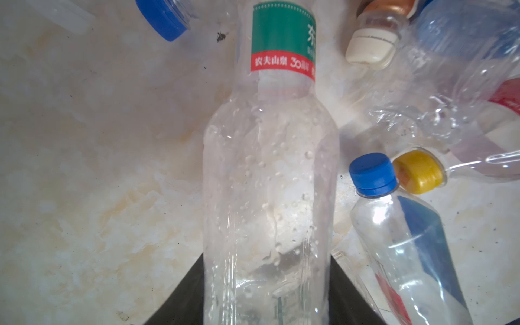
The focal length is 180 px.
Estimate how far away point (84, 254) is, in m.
0.188
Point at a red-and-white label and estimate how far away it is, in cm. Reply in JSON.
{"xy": [280, 60], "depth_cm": 7.5}
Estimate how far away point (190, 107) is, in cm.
16.1
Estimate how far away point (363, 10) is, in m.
0.129
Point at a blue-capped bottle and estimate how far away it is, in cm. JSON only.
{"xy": [398, 225], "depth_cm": 13.8}
